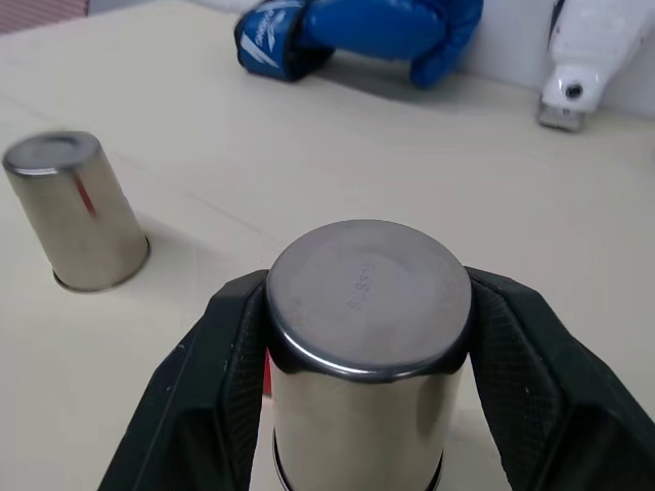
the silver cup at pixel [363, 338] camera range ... 0.078 m
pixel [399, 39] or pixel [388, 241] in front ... pixel [388, 241]
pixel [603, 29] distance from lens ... 0.402 m
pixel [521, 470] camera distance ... 0.067 m
